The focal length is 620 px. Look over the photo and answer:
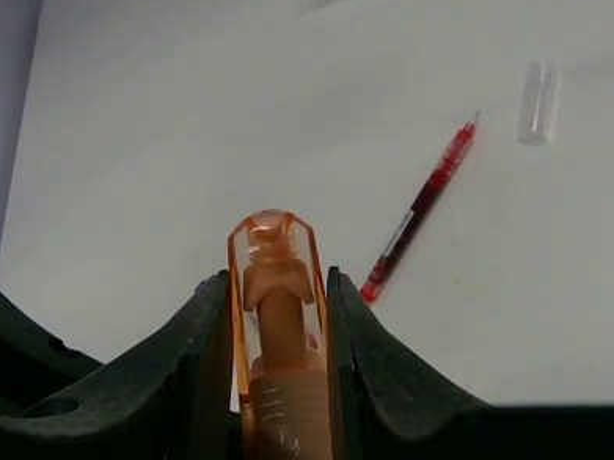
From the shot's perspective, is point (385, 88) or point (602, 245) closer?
point (602, 245)

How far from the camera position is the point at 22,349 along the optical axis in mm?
150

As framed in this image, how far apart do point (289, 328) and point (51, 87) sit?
2.143ft

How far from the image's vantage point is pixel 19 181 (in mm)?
695

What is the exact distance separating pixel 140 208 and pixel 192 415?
1.513 feet

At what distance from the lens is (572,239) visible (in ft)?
0.975

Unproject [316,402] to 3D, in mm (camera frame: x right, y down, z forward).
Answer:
(2, 43, 154)

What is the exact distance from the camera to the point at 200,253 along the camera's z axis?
468 mm

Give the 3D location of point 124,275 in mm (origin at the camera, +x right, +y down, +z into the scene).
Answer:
(-153, 38, 522)

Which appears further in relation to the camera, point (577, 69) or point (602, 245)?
point (577, 69)

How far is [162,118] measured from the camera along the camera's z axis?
54.3cm

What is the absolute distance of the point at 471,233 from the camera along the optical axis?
1.088 feet

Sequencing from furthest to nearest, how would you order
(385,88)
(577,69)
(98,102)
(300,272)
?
(98,102) → (385,88) → (577,69) → (300,272)

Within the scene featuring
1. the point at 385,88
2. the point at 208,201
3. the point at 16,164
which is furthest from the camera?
the point at 16,164

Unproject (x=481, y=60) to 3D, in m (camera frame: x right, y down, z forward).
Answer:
(0.100, -0.097, 0.353)

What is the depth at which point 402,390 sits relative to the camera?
0.270 feet

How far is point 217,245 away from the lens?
1.499ft

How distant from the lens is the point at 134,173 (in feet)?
1.806

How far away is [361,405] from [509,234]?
26.0cm

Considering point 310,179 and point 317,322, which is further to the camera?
point 310,179

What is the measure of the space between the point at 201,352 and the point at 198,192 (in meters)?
0.397

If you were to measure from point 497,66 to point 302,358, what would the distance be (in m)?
0.254

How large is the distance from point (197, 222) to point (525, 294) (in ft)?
0.854
